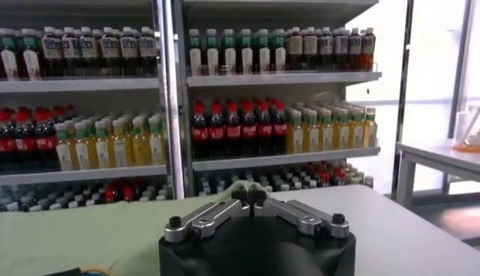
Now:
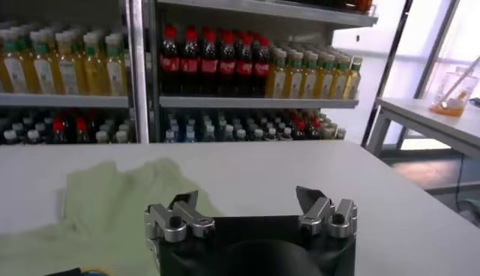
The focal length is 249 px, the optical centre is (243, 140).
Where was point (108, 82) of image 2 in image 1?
[150, 154]
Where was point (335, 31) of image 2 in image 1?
[347, 88]
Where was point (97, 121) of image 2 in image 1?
[140, 188]
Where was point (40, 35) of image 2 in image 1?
[101, 123]
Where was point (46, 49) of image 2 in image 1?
[105, 133]
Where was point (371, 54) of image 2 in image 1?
[386, 102]
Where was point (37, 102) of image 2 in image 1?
[95, 175]
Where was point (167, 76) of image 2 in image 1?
[198, 144]
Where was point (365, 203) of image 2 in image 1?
[370, 237]
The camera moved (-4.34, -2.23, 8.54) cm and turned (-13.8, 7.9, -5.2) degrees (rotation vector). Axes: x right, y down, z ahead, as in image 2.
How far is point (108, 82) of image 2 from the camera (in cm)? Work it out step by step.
In image 1: (150, 154)
Lens distortion: small
Without the rotation = (150, 154) rotated by (13.8, -7.9, 5.2) degrees = (108, 81)
Shift in y = 81 − 82 = -1 px, too small to triangulate
Depth ≈ 88.0 cm
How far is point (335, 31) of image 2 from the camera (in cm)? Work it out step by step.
In image 1: (347, 88)
Lens distortion: small
Without the rotation = (347, 88) rotated by (13.8, -7.9, 5.2) degrees = (322, 34)
Shift in x = 322 − 335 = -13 px
Pixels from centre = 322 − 243 = 79 px
Depth = (focal length × move right − pixels from centre × move ahead) / shift = (249 × (-4.34) − 79 × 8.54) / (-13) = (-1080.66 − 674.66) / (-13) = -1755.32 / (-13) = 135.0 cm
